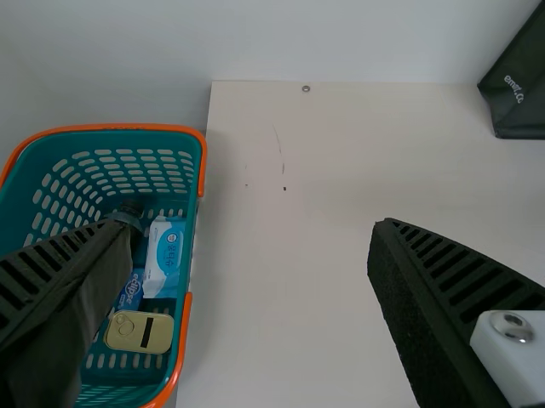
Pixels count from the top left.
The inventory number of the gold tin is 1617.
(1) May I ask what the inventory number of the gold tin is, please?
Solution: 1617
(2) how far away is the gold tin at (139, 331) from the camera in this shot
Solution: Approximately 49.3 cm.
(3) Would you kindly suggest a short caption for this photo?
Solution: Gripper over a white tabletop
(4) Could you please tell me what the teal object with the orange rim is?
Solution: It is a plastic basket with slotted sides.
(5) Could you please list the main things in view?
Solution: Basket, white-and-blue pack, gold tin, bottle, dark green bag, gripper fingers
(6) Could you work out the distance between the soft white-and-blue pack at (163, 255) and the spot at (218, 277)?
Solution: Looks like 14.6 cm.
